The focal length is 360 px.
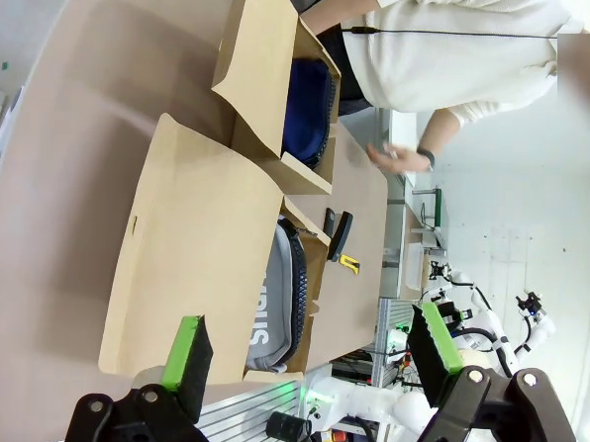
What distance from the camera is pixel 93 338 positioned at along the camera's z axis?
0.308 m

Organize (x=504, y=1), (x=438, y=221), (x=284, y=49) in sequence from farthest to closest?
(x=438, y=221), (x=504, y=1), (x=284, y=49)

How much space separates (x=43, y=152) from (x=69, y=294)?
0.133 meters

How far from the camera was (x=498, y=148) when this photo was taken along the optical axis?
303.6 centimetres

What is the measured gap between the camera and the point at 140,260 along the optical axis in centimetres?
27.9

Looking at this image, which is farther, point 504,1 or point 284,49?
point 504,1

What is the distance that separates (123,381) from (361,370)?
2205 millimetres

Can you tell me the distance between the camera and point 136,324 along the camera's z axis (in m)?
0.264

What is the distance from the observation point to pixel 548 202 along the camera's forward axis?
2923 mm

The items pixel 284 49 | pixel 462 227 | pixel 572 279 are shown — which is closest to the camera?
pixel 284 49

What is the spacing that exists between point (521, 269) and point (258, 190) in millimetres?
3371

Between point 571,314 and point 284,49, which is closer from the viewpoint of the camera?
point 284,49

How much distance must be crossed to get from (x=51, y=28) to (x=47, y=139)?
0.361ft

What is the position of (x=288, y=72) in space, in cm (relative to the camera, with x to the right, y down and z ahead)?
(-0.9, -20.9, 47.6)

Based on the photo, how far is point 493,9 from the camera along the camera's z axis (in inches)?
23.61

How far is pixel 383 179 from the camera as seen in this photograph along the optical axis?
3.968 ft

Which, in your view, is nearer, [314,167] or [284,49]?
[284,49]

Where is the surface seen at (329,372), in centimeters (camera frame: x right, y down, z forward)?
(11.6, 51.0, 113.6)

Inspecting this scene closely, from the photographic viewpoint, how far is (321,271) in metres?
0.602

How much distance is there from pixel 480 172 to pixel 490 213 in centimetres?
45.6

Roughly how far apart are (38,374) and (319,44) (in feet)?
1.984

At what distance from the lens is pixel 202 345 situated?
124mm

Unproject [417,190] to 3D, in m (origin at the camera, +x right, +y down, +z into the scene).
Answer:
(0.775, -0.196, 2.186)
